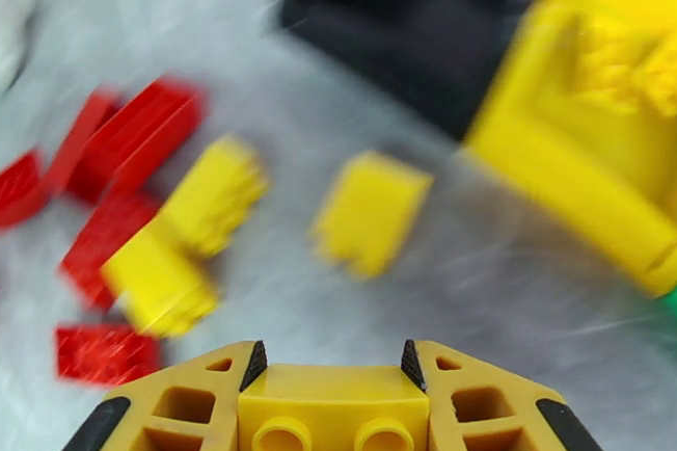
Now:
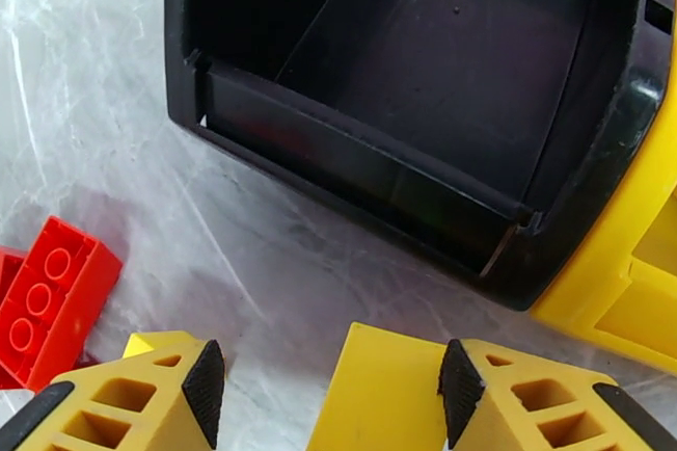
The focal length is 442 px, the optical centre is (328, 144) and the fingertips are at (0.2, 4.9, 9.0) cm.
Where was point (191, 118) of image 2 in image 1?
[297, 19]
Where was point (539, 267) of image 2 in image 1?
[466, 111]
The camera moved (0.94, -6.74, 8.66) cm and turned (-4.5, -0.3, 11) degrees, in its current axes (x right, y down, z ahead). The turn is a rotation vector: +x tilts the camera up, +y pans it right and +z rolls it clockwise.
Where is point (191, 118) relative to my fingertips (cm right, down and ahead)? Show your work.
In image 1: (297, 19)
Lens distortion: small
Without the rotation = (297, 19) rotated by (4.5, 0.3, -11) degrees = (271, -11)
Parallax in y = -11 − 118 = -129 px
Pixels from centre = -11 − 144 = -155 px
Depth = (focal length × move down − pixels from centre × move ahead) ÷ parallax = (442 × (-6.74) − (-155) × 8.66) ÷ (-129) = (-2979.08 − (-1342.3)) ÷ (-129) = -1636.78 ÷ (-129) = 12.7 cm
Right of the camera ≈ -4.1 cm
Down from the camera ≈ -0.8 cm
Offset = (right, down, depth) − fingertips = (-4.1, -0.8, 12.7) − (0.2, 4.9, 9.0) = (-4.3, -5.7, 3.7) cm
If I closed now, would that point be between the fingertips? no
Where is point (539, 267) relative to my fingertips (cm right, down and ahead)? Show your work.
In image 1: (466, 111)
Lens distortion: too large to triangulate
Depth by eye ≈ 8.6 cm
Right of the camera ≈ 4.7 cm
Down from the camera ≈ 2.7 cm
Offset = (right, down, depth) − fingertips = (4.7, 2.7, 8.6) − (0.2, 4.9, 9.0) = (4.5, -2.2, -0.4) cm
If I closed now, would that point be between the fingertips? no
